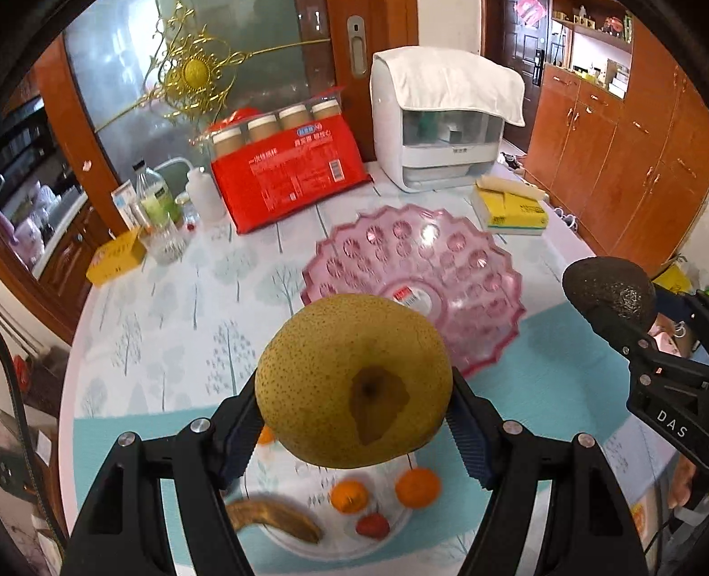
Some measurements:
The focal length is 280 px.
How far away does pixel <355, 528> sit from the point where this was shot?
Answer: Roughly 20.1 cm.
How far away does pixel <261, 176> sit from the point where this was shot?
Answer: Roughly 44.9 cm.
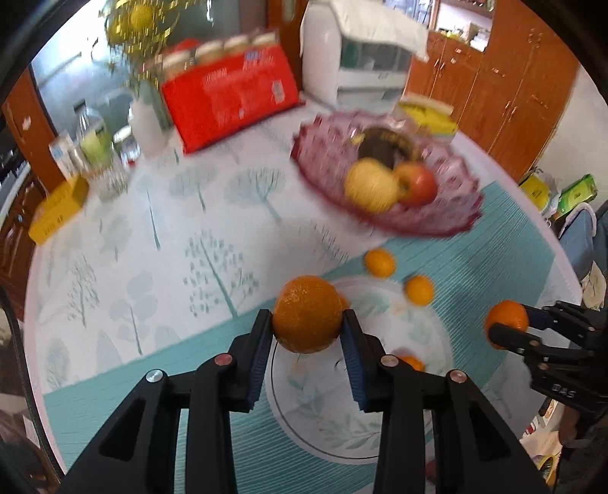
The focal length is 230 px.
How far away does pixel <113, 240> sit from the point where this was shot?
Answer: Roughly 28.0 cm.
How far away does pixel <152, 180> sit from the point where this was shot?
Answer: Roughly 34.8 cm.
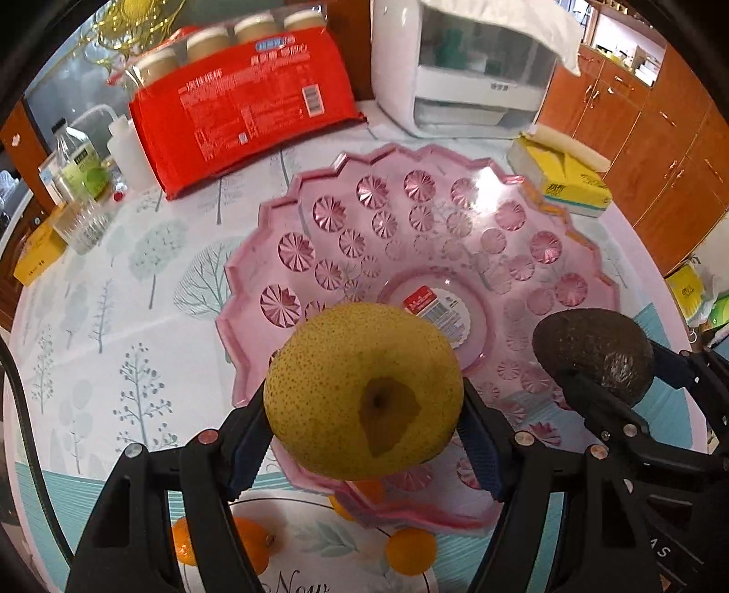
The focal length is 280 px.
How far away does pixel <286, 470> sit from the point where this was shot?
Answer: Roughly 10.4 cm.
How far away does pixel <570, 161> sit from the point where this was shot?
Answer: Roughly 24.3 cm.
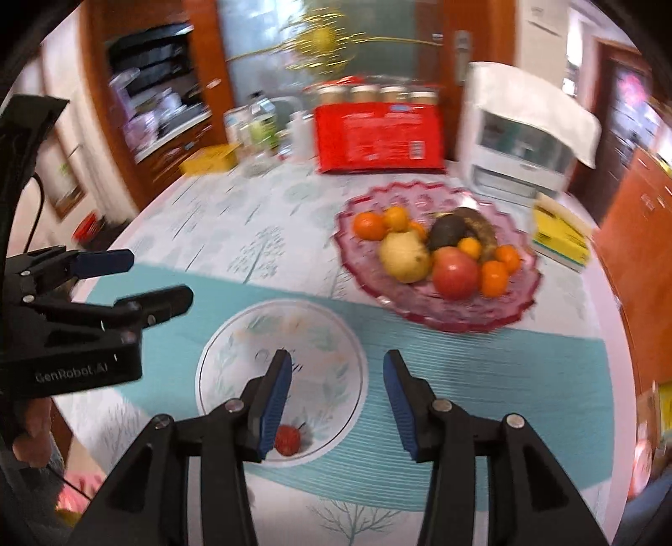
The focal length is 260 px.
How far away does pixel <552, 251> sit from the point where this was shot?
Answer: Roughly 33.9 cm.
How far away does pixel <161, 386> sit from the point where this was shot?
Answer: Roughly 25.9 cm.
